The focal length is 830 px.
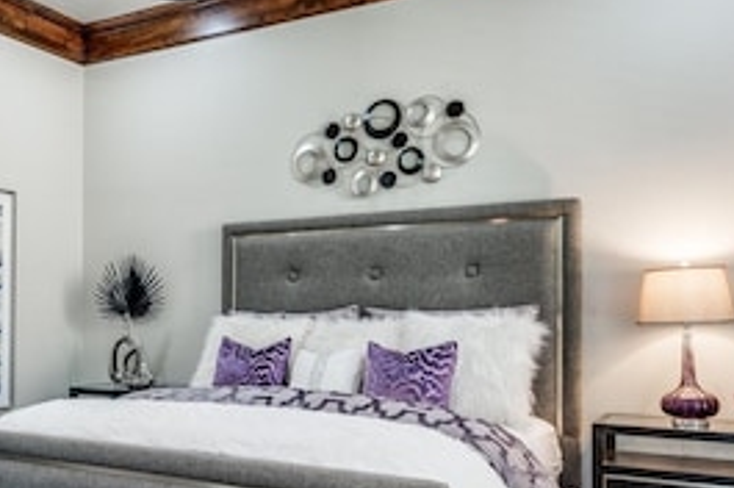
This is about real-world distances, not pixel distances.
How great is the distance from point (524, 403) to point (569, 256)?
83 centimetres

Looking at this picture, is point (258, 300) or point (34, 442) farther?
point (258, 300)

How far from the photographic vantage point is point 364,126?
15.8 ft

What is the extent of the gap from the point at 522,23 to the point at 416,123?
0.68 m

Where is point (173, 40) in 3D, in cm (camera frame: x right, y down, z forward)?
(-127, -130, 541)

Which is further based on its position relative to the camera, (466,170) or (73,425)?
(466,170)

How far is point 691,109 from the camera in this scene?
4.21 m

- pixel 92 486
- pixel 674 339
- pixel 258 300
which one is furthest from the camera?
pixel 258 300

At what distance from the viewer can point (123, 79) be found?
5571 mm

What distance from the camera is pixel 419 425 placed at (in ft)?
9.89

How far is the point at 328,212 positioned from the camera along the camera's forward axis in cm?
488

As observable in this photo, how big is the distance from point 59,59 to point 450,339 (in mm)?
3350

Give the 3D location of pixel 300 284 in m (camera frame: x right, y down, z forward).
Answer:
(-0.39, 0.24, 4.77)

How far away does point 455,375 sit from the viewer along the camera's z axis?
12.4 ft

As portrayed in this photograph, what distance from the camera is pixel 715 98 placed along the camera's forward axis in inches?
164

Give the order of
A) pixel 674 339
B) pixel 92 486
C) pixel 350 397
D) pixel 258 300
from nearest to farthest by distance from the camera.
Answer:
pixel 92 486, pixel 350 397, pixel 674 339, pixel 258 300

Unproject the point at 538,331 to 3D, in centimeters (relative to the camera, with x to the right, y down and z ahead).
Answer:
(77, 42, 411)

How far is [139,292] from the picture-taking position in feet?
17.2

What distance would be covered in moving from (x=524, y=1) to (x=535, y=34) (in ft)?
0.60

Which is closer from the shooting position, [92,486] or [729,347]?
[92,486]

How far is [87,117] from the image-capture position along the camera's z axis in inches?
224

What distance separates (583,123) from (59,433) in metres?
2.89

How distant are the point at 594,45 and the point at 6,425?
3229 mm
